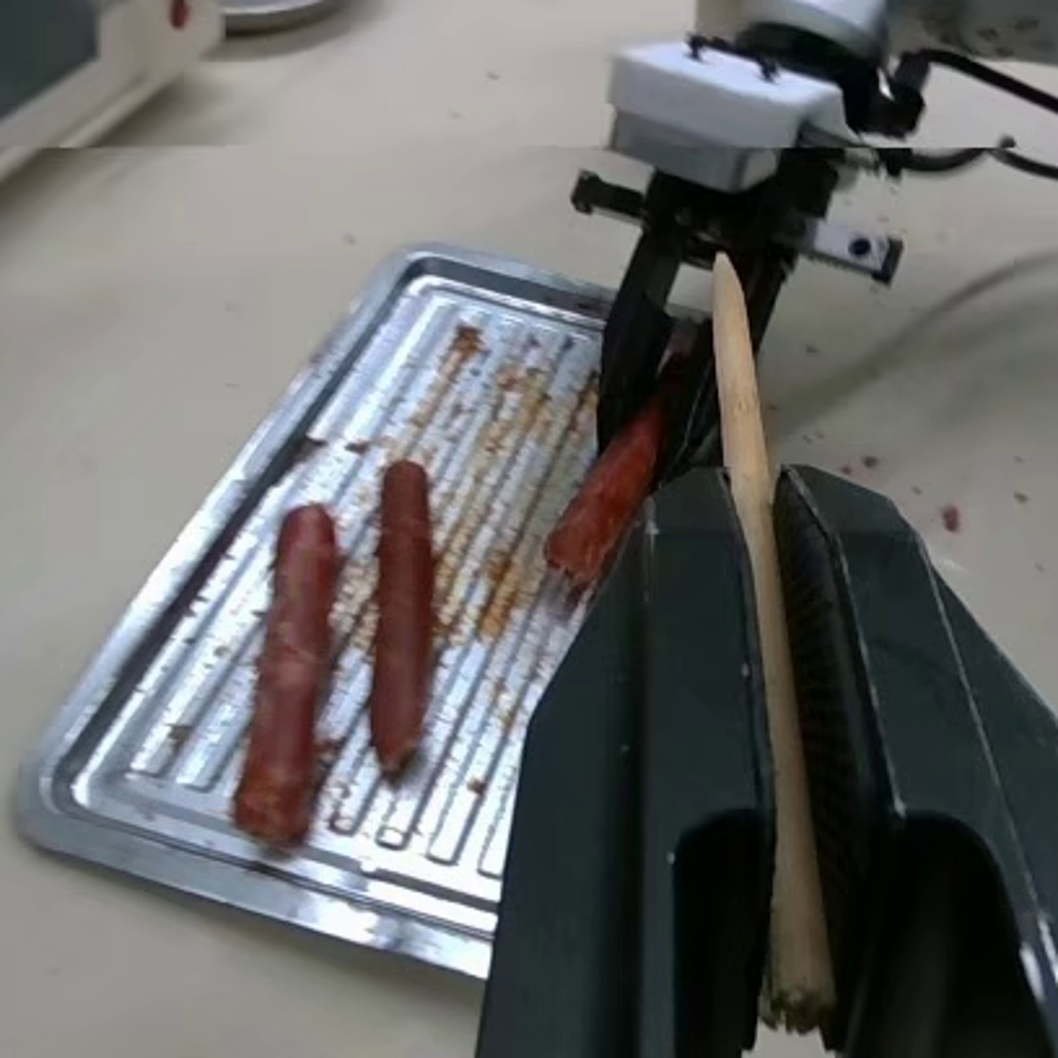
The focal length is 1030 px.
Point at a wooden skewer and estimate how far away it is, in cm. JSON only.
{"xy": [799, 994], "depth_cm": 6.5}
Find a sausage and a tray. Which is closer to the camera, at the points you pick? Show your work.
Sausage: pixel (294, 667), depth ≈ 26.4 cm
Tray: pixel (460, 369), depth ≈ 35.7 cm
Comparison: 26.4 < 35.7
Closer: sausage
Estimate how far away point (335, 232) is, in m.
0.405
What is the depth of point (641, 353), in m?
0.314
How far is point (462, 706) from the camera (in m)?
0.268
